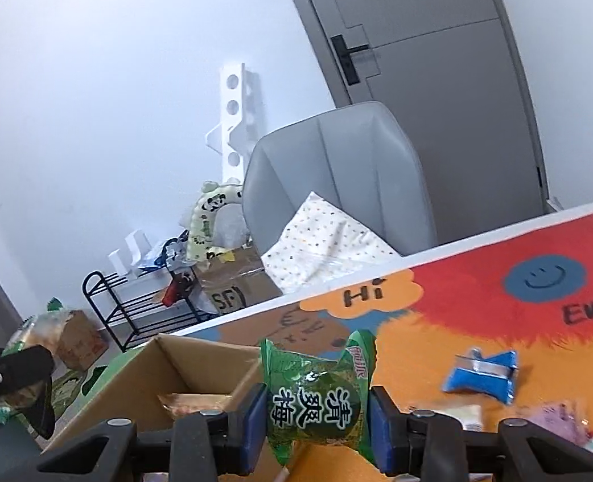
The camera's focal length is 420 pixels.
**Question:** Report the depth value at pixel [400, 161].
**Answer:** 1.0 m

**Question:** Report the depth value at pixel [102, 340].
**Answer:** 2.6 m

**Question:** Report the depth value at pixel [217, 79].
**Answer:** 1.9 m

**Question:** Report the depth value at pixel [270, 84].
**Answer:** 1.9 m

